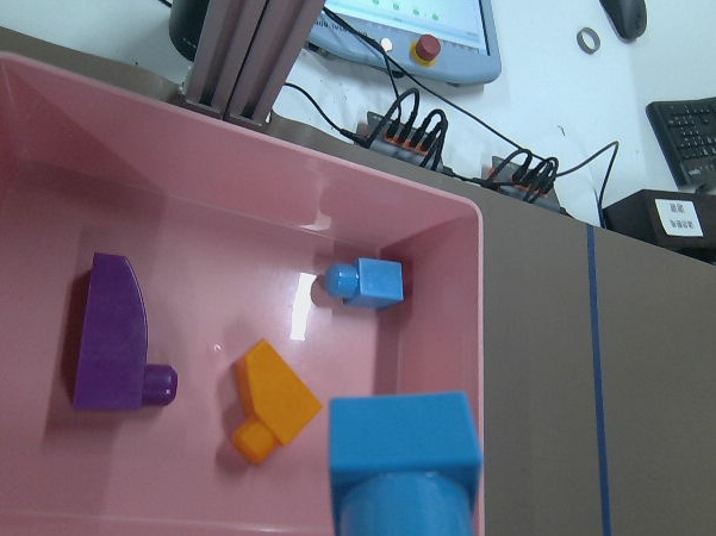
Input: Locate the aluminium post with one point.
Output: 246,49
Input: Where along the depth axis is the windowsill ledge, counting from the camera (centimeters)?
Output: I don't see any windowsill ledge in this image.
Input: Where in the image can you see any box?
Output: 430,226
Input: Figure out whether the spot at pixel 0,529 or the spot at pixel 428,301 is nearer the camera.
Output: The spot at pixel 0,529, I think.
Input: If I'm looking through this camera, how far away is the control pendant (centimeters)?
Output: Looks like 69.9 centimeters.
